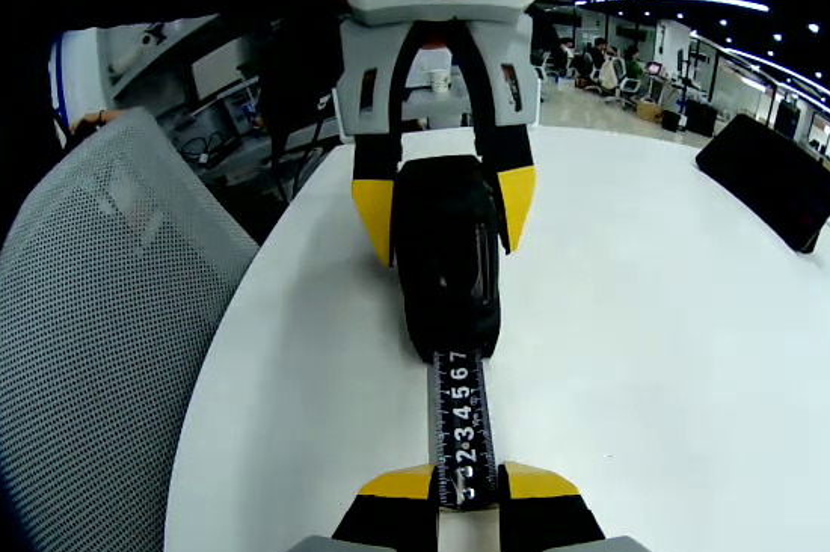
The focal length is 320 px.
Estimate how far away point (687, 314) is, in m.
0.175
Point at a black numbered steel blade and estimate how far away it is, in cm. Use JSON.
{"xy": [462, 420], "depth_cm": 13.3}
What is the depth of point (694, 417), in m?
0.129
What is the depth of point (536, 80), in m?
0.122
